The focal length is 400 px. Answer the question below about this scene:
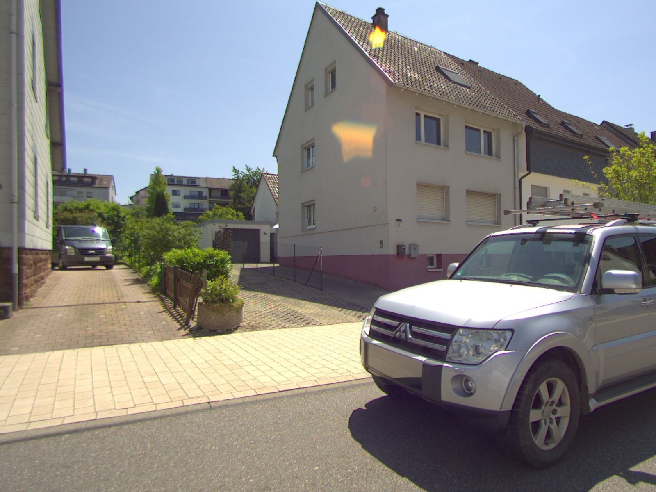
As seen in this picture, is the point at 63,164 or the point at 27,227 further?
the point at 63,164

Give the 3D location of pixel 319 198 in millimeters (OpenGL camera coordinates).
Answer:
(-379, 2004, -17898)

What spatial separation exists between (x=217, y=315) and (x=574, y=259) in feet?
19.3

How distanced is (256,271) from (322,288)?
4.82 metres

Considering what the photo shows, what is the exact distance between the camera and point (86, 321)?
7561 mm

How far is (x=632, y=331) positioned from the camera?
347 cm

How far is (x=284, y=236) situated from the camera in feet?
70.4

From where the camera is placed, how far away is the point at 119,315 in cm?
806

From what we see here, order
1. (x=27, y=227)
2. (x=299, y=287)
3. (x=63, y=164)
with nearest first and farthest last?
1. (x=27, y=227)
2. (x=299, y=287)
3. (x=63, y=164)

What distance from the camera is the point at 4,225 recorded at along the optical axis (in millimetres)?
8525

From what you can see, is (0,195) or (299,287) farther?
(299,287)

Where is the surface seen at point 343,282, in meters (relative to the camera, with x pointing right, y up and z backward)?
(0.54, -1.23, -14.07)

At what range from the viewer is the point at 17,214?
8602 millimetres

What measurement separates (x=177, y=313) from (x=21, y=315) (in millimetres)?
2652

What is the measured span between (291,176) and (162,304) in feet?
40.7

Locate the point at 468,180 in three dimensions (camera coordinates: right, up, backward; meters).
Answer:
(5.65, 2.51, -15.85)

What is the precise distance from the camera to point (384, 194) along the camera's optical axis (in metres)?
13.7

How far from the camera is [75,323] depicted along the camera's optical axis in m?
7.41

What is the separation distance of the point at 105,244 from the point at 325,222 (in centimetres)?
986

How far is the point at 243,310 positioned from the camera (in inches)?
357

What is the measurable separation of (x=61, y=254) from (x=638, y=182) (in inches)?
816

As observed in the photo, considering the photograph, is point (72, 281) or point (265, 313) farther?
point (72, 281)

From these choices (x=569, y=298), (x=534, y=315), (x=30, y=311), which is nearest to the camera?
(x=534, y=315)
